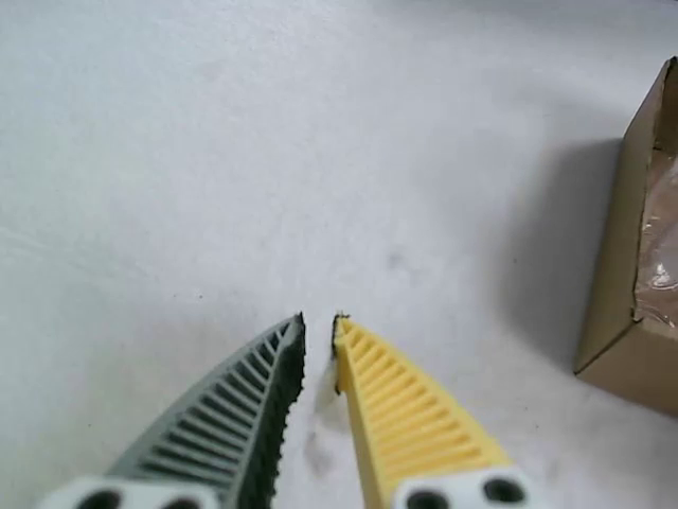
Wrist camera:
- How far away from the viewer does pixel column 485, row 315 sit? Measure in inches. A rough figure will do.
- 8 in.
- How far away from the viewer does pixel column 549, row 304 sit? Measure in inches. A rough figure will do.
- 8 in.
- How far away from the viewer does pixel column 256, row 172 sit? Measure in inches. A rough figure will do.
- 10 in.
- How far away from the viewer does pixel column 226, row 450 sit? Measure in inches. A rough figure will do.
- 3 in.
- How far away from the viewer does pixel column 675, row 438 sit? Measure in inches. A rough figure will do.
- 7 in.
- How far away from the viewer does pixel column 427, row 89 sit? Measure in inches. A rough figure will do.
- 11 in.
